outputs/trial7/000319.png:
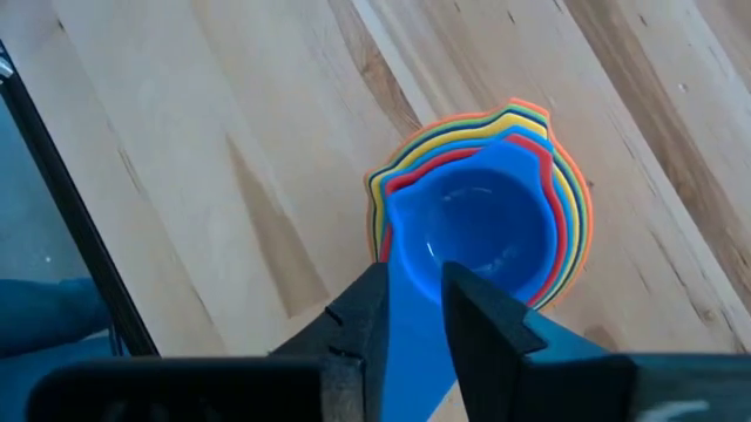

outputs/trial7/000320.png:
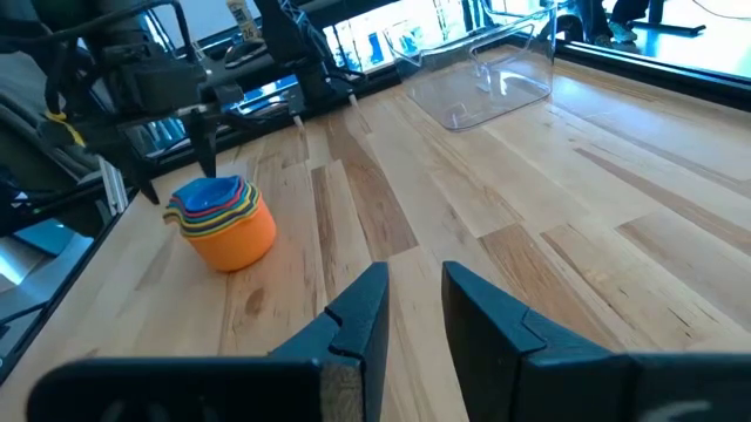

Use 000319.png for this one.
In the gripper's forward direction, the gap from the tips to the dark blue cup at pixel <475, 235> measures 31 mm.
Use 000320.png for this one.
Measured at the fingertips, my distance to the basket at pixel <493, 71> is 407 mm.
